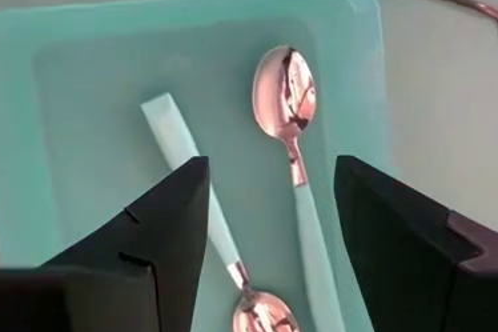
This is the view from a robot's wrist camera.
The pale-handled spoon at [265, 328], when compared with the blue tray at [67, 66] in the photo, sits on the right.
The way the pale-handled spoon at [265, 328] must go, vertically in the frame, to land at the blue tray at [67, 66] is up.
